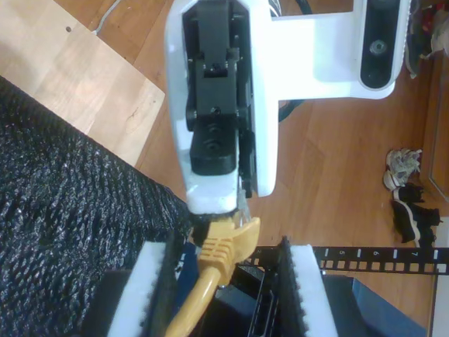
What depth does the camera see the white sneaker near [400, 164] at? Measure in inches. 133.9
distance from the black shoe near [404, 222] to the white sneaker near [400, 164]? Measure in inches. 16.5
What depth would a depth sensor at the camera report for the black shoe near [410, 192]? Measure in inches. 137.6
